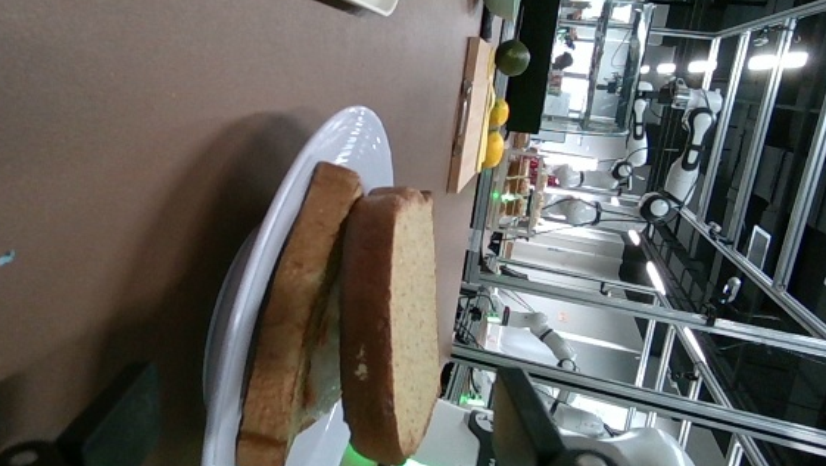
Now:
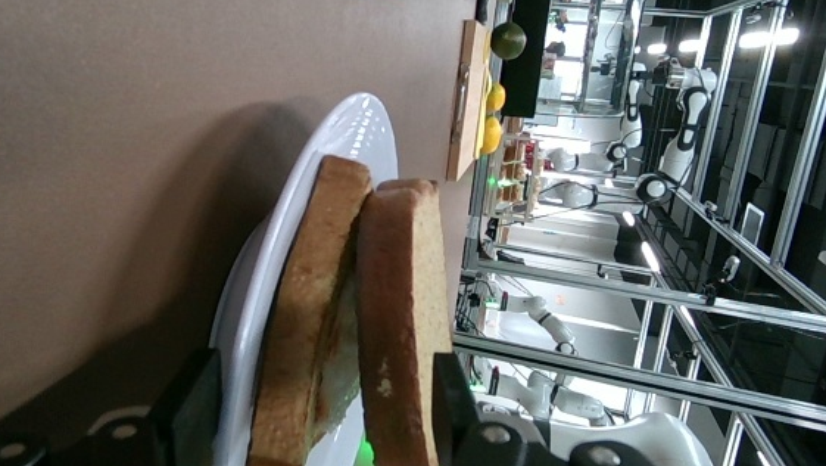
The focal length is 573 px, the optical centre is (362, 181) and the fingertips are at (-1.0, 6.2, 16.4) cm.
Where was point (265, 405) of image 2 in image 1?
[256, 385]
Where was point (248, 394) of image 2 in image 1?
[239, 373]
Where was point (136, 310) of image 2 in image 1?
[148, 291]
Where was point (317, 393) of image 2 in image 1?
[305, 378]
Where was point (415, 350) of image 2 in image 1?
[390, 339]
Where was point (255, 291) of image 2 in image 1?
[248, 280]
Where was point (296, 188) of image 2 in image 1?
[290, 189]
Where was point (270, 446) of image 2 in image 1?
[259, 422]
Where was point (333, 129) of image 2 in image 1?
[328, 137]
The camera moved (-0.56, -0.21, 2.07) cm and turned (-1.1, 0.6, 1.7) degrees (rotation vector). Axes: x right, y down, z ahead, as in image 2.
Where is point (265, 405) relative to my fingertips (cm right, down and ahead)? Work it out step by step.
In image 1: (256, 385)
Lens distortion: small
Without the rotation = (256, 385) rotated by (1.1, -0.6, -1.7) degrees = (256, 376)
Parallax in y = 376 − 405 = -29 px
Pixels from centre = 376 − 181 = 195 px
Depth = (focal length × move down − pixels from centre × move ahead) ÷ parallax = (573 × (-0.21) − 195 × 2.07) ÷ (-29) = (-120.33 − 403.65) ÷ (-29) = -523.98 ÷ (-29) = 18.1 cm
Right of the camera = (x − centre x) × depth ÷ focal length = (265 − 362) × 18.1 ÷ 573 = -3.1 cm
Down from the camera = (y − centre y) × depth ÷ focal length = (405 − 181) × 18.1 ÷ 573 = 7.1 cm
Offset = (right, down, depth) − fingertips = (-3.1, 7.1, 18.1) − (-1.0, 6.2, 16.4) = (-2.1, 0.9, 1.7) cm
Between the fingers? no
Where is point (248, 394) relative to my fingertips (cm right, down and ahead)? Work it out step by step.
In image 1: (239, 373)
Lens distortion: small
Without the rotation = (239, 373) rotated by (1.1, -0.6, -1.7) degrees = (239, 365)
Parallax in y = 365 − 394 = -29 px
Pixels from centre = 365 − 181 = 184 px
Depth = (focal length × move down − pixels from centre × move ahead) ÷ parallax = (573 × (-0.21) − 184 × 2.07) ÷ (-29) = (-120.33 − 380.88) ÷ (-29) = -501.21 ÷ (-29) = 17.3 cm
Right of the camera = (x − centre x) × depth ÷ focal length = (248 − 362) × 17.3 ÷ 573 = -3.4 cm
Down from the camera = (y − centre y) × depth ÷ focal length = (394 − 181) × 17.3 ÷ 573 = 6.4 cm
Offset = (right, down, depth) − fingertips = (-3.4, 6.4, 17.3) − (-1.0, 6.2, 16.4) = (-2.4, 0.2, 0.9) cm
Between the fingers? maybe
